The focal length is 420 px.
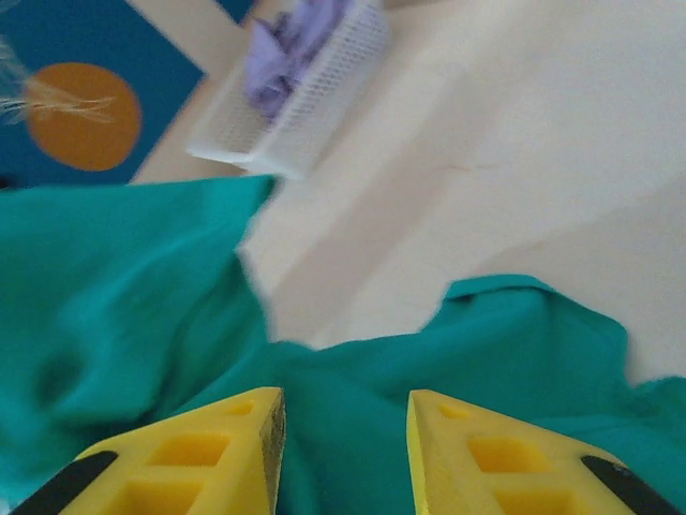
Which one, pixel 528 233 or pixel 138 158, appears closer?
pixel 528 233

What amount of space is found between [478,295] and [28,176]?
65.9cm

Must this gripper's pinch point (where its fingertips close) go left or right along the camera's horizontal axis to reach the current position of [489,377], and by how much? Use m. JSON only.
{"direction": "right", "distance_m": 0.096}

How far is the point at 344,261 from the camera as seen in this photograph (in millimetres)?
499

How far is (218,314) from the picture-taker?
143 millimetres

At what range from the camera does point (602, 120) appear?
0.381 meters

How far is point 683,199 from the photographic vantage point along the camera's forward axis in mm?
310

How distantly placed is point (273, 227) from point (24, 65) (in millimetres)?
417

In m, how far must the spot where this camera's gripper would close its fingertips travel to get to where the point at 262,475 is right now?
0.026

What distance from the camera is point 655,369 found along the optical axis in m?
0.272

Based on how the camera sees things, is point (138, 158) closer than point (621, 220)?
No

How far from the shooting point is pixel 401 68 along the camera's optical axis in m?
0.620

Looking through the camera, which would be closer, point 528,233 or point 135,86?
point 528,233

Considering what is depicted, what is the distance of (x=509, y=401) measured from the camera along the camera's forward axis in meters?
0.271

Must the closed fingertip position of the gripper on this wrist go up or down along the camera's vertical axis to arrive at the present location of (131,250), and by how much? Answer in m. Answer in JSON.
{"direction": "up", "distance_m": 0.036}

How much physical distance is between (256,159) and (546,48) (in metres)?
0.361

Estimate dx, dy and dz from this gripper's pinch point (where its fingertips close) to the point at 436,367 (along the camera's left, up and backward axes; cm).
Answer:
(-6.0, -3.6, -17.4)

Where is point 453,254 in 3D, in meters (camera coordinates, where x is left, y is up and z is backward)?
(-0.110, 0.003, -0.410)

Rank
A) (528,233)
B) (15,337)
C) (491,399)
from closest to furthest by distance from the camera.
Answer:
1. (15,337)
2. (491,399)
3. (528,233)

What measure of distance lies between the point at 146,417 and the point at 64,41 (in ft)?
2.297

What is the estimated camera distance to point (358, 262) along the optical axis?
19.02 inches

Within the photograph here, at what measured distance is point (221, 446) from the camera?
0.071 m

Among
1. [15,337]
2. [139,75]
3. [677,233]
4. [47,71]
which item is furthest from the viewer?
[139,75]

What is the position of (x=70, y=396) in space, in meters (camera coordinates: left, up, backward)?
(0.079, -0.040, -0.121)

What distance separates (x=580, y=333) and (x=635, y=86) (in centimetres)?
24.5

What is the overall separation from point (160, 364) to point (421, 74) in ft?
1.844

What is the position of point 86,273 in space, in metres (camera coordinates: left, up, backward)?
(0.082, -0.005, -0.134)
